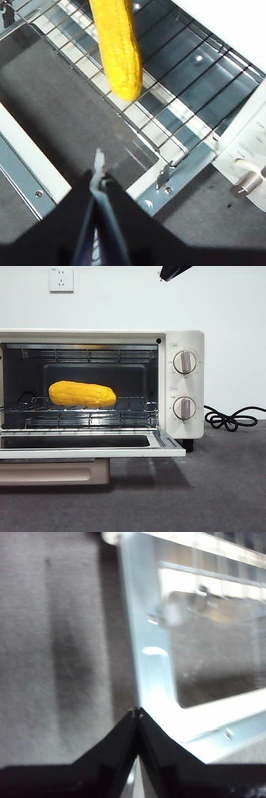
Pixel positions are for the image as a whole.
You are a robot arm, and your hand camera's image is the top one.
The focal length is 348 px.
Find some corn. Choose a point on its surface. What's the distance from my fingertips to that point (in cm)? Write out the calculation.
Where the fingertips would meet: at (97, 178), depth ≈ 13.4 cm
Corn: at (117, 31), depth ≈ 30.0 cm
Forward = object depth - fingertip depth = 30.0 - 13.4 = 16.6 cm
Right of the fingertips ≈ 1.6 cm
Down from the fingertips ≈ -9.5 cm
Distance = √(forward² + right² + down²) = √(16.6² + 1.6² + (-9.5)²) = 19.2 cm
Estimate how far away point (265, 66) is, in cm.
18.3
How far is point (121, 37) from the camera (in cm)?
29.8
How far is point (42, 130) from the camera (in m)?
0.392
